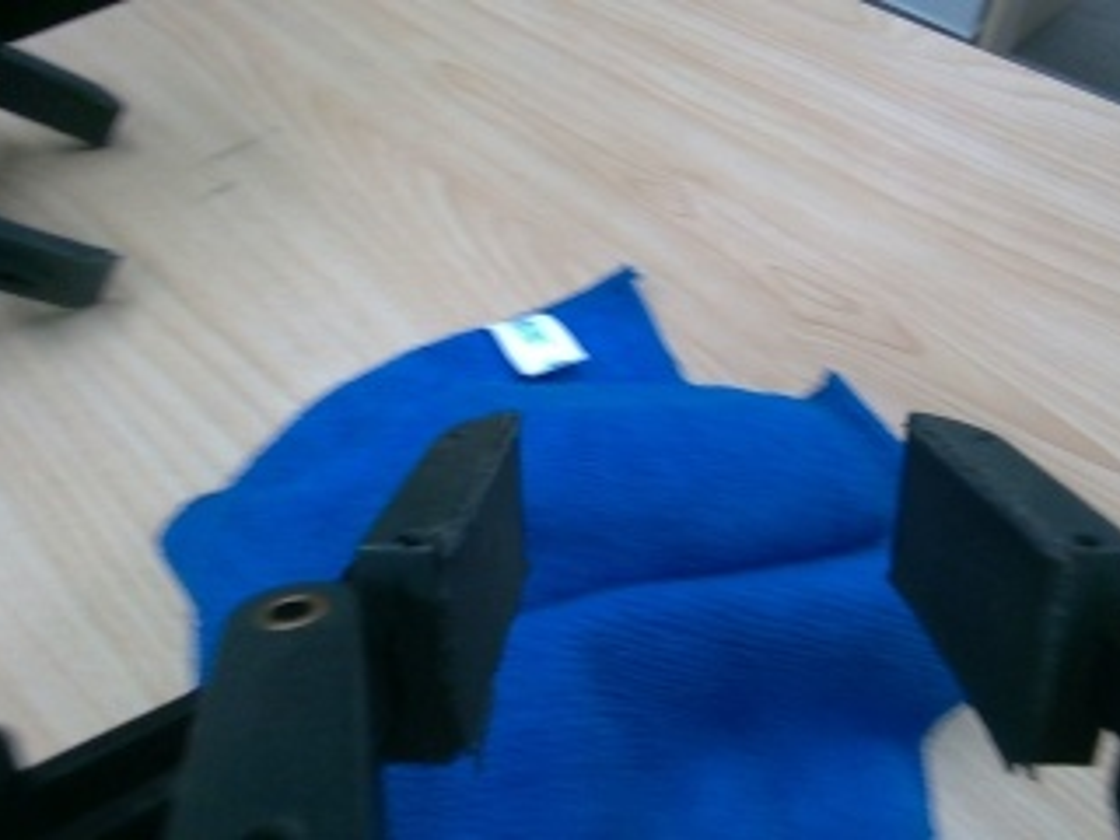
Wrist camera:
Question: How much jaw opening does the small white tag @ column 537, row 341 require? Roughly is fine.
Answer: 2 cm

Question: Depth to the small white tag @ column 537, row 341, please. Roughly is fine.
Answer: 24 cm

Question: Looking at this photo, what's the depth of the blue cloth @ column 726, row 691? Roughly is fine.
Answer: 17 cm

